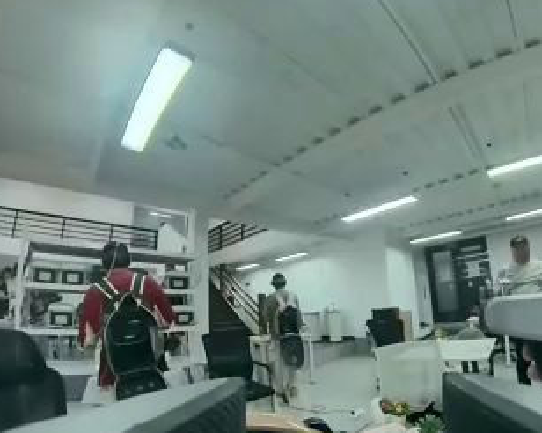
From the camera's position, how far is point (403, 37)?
1.52m

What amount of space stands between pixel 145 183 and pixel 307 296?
3.76 meters

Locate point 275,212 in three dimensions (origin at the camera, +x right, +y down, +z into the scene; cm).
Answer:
(7.4, -8.1, 481.7)

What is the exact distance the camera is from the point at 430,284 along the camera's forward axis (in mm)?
4596

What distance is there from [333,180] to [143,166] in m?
2.42

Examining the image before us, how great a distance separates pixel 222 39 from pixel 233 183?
2232 millimetres

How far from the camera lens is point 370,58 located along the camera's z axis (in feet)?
5.72

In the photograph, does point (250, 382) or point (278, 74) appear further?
point (250, 382)

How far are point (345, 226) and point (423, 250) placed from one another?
176.7 cm

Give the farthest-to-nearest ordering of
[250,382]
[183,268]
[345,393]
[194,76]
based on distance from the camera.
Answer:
[183,268] → [345,393] → [250,382] → [194,76]

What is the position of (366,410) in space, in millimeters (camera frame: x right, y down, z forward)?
(878, 2001, 2151)

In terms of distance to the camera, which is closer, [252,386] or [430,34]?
[430,34]

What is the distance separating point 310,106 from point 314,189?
171.4 cm

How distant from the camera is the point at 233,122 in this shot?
2566 millimetres

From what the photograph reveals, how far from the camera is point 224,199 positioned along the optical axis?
4.27 m

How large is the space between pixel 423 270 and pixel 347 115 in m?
3.92

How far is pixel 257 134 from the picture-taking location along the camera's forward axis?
275.1 centimetres

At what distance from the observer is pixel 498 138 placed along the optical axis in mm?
2269

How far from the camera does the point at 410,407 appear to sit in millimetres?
1155

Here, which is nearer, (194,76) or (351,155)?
(194,76)

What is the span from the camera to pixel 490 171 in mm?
2333

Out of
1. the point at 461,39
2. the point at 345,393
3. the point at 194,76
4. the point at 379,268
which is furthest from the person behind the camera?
the point at 379,268

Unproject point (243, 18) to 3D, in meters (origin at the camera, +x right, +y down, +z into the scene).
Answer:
(-0.233, -1.242, 1.553)
